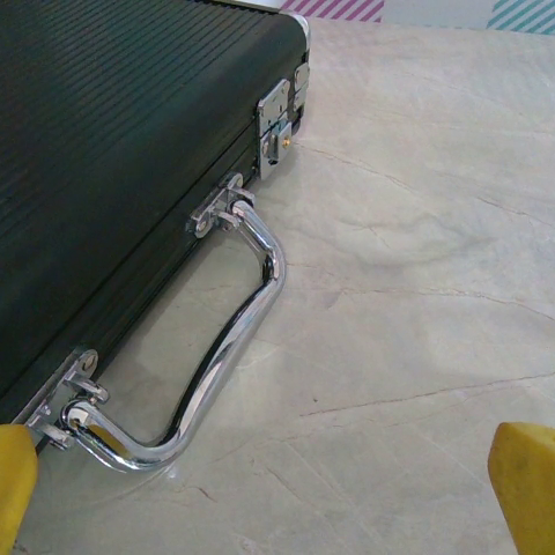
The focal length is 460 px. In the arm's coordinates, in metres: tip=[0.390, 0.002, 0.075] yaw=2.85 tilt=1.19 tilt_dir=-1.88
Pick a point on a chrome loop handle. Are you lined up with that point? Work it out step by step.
Chrome loop handle: at (275, 283)
Where the gripper would land if it went straight down: (255, 524)
Error right in the image ≈ 0.009 m
Error up in the image ≈ 0.086 m
Image right, in the arm's axes = (cos(yaw), sin(yaw)) = (cos(2.85), sin(2.85)) = (-0.958, 0.287)
Image up, in the arm's axes = (-sin(yaw), cos(yaw)) = (-0.287, -0.958)
Move = error right * image right + error up * image up = 0.009 * (-0.958, 0.287) + 0.086 * (-0.287, -0.958) = (-0.033, -0.080) m
Target = tip + move = (0.390, 0.002) + (-0.033, -0.080) = (0.357, -0.078) m
Length of the move = sqrt((-0.033)^2 + (-0.080)^2) = 0.087 m
Lined up (within 0.02 m)? 0.087 >= 0.02, so no
